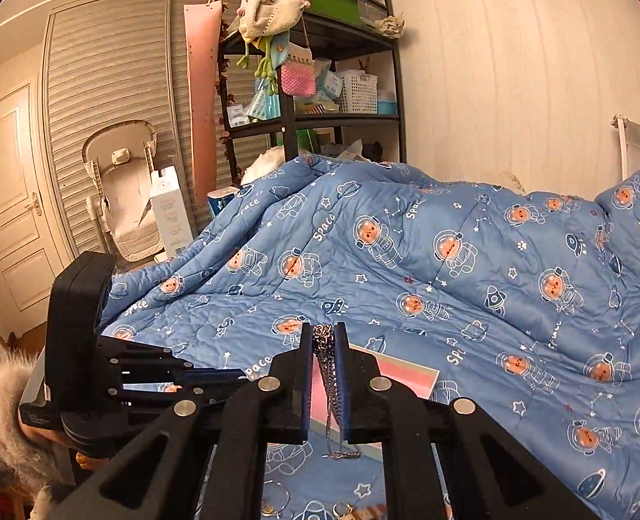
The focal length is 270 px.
Distance of the surface at (442,142) relative to the surface at (495,228)? [m] Use a full sentence.

Taking depth into account, the surface at (495,228) and the surface at (442,142) are 0.912 m apart.

Is the surface at (553,230) less than 0.8 m out from the lens? Reply YES or NO.

YES

What depth would a depth sensor at the camera report for the surface at (442,142)? [m] Use a full sentence.

The camera is separated from the surface at (442,142) by 1.216 m.

Which is farther out, the surface at (495,228) or the surface at (324,71)? Use a full sentence.

Of the surface at (495,228) and the surface at (324,71), the more remote from the camera is the surface at (324,71).

Between the surface at (261,187) and the surface at (215,166), which is at greater depth? Use a full sentence.

Of the two, the surface at (261,187) and the surface at (215,166), the farther is the surface at (215,166).

Quick one: depth of the surface at (515,72)? [m] Use a full sentence.

The distance between the lens and the surface at (515,72) is 0.766 m.

How far are the surface at (324,71) and the surface at (515,72) from each other? [m] Use a full sentence.

From the surface at (324,71) to the surface at (515,72) it is 0.903 m.

